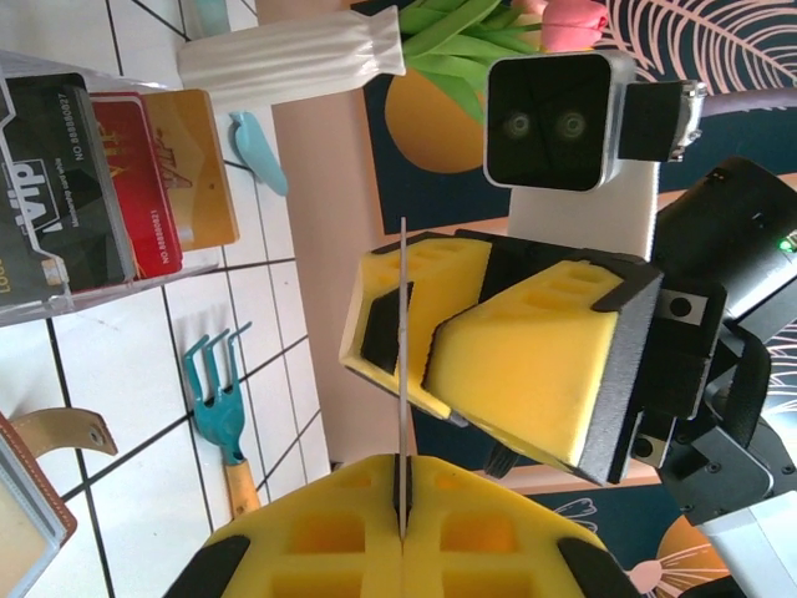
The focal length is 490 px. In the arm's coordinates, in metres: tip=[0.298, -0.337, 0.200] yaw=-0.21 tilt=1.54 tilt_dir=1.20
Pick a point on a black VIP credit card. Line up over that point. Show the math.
Black VIP credit card: at (59, 168)
Spot straight below the gripper: left of the picture
Gap right in the picture: about -0.035 m, after correcting for the viewing angle (in raw pixels, the point is right of the landing spot)
Gap up in the picture: about 0.145 m
Picture right, in the arm's axes = (cos(yaw), sin(yaw)) = (cos(-0.21), sin(-0.21)) = (0.978, -0.208)
Picture up, in the arm's axes = (-sin(yaw), cos(yaw)) = (0.208, 0.978)
Move = gap right * picture right + gap up * picture up = -0.035 * (0.978, -0.208) + 0.145 * (0.208, 0.978) = (-0.004, 0.149) m
New position = tip + move = (0.298, -0.337) + (-0.004, 0.149) = (0.294, -0.188) m
Distance to move = sqrt((-0.004)^2 + 0.149^2) = 0.149 m
Lined up already (within 0.02 m)? 0.149 >= 0.02, so no
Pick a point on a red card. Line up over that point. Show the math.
Red card: at (120, 112)
Spot straight below the gripper: left of the picture
Gap right in the picture: about -0.046 m, after correcting for the viewing angle (in raw pixels, the point is right of the landing spot)
Gap up in the picture: about 0.186 m
Picture right, in the arm's axes = (cos(yaw), sin(yaw)) = (cos(-0.21), sin(-0.21)) = (0.978, -0.208)
Picture up, in the arm's axes = (-sin(yaw), cos(yaw)) = (0.208, 0.978)
Move = gap right * picture right + gap up * picture up = -0.046 * (0.978, -0.208) + 0.186 * (0.208, 0.978) = (-0.006, 0.191) m
New position = tip + move = (0.298, -0.337) + (-0.006, 0.191) = (0.292, -0.146) m
Distance to move = sqrt((-0.006)^2 + 0.191^2) = 0.191 m
Lined up already (within 0.02 m)? 0.191 >= 0.02, so no
